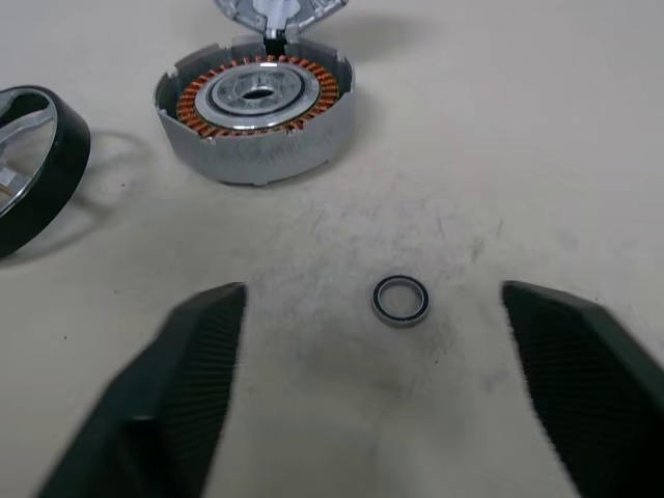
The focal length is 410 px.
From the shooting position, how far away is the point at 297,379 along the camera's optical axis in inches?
5.12

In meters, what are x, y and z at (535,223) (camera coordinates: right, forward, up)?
(0.083, 0.164, 0.010)

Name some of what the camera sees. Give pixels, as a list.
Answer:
- small black ring (402,301)

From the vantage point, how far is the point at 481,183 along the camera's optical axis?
0.590ft

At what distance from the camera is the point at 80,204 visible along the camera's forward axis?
0.607ft

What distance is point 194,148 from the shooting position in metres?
0.177

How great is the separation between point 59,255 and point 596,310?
0.184 metres

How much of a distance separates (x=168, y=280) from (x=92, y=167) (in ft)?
0.293

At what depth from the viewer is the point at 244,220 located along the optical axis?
17.4 cm

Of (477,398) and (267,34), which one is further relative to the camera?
(267,34)

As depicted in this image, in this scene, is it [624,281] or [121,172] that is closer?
[624,281]

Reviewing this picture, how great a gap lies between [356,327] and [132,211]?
11.3 centimetres

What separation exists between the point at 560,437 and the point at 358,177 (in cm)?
13.2

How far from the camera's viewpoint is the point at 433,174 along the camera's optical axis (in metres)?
0.185

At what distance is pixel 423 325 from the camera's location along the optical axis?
139mm

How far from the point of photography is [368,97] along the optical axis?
0.749ft

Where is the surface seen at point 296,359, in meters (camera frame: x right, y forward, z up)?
(-0.010, 0.134, -0.036)
